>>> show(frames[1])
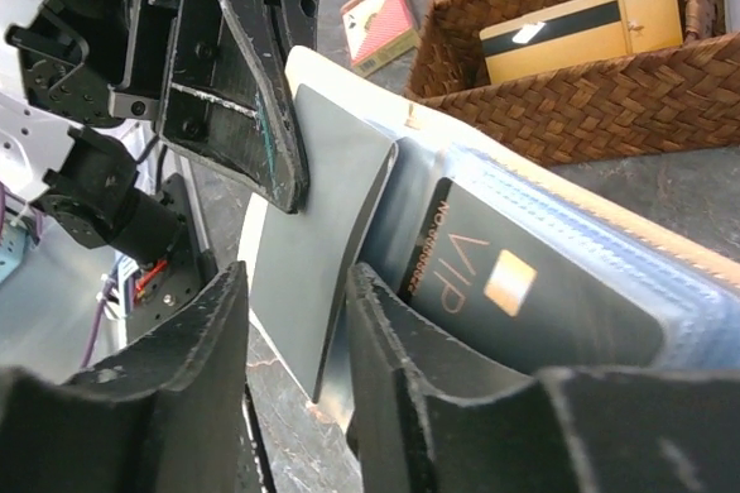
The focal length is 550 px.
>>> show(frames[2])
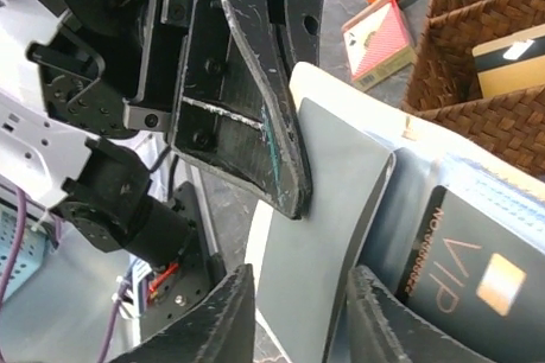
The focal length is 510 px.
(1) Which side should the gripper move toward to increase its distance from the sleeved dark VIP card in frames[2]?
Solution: left
